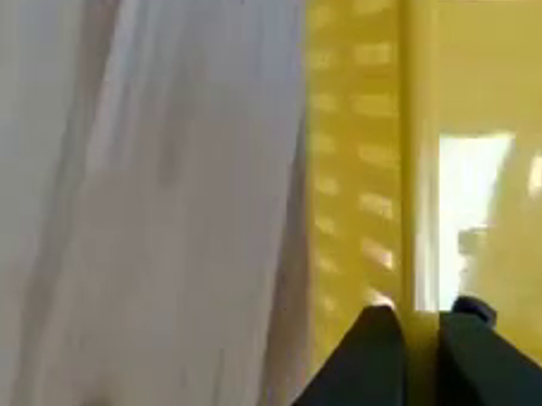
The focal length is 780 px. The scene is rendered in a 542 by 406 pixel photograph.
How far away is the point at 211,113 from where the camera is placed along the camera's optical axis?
341 millimetres

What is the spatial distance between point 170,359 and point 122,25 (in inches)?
5.70

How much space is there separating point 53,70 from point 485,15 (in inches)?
7.92

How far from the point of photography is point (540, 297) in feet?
0.688

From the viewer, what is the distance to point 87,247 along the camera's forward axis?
324 mm

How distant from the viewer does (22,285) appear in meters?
0.318

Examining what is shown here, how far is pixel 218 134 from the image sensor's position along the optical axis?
340 millimetres

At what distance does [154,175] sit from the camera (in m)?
0.333

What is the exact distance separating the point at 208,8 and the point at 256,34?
0.024 meters

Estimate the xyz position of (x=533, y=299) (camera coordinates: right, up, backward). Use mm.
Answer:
(73, -27, -209)

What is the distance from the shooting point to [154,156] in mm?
334

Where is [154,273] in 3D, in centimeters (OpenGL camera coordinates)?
(-4.7, -2.9, -32.5)

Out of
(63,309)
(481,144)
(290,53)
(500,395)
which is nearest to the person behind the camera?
(500,395)

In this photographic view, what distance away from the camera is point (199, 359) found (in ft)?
1.052

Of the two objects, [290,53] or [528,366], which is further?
[290,53]

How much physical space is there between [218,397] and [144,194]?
8.9 cm

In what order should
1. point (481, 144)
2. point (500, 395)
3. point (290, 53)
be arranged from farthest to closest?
point (290, 53), point (481, 144), point (500, 395)

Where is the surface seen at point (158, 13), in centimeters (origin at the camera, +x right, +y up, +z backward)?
(-4.8, 8.3, -34.7)

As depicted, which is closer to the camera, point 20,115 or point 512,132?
point 512,132

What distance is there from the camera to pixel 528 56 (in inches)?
8.04

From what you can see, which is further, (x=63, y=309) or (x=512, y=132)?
(x=63, y=309)

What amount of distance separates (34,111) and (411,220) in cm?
26.3
